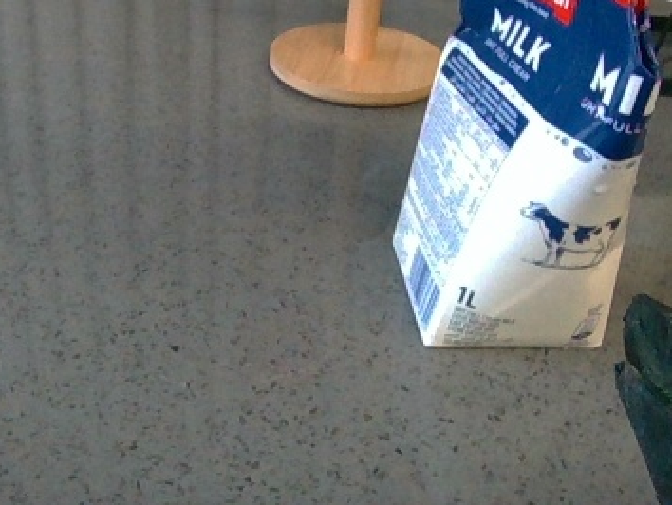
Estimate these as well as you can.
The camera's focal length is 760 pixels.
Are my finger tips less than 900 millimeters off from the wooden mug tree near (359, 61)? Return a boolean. True
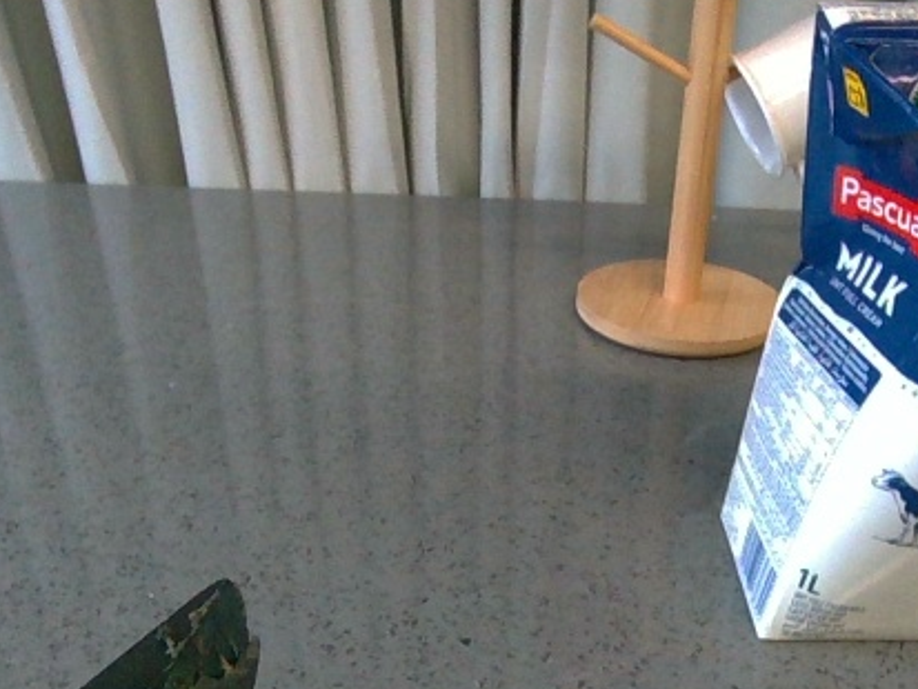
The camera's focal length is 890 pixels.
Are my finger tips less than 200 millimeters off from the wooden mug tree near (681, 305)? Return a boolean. False
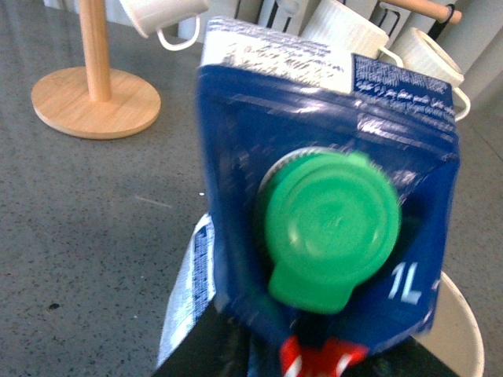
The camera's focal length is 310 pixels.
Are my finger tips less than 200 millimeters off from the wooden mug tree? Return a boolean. False
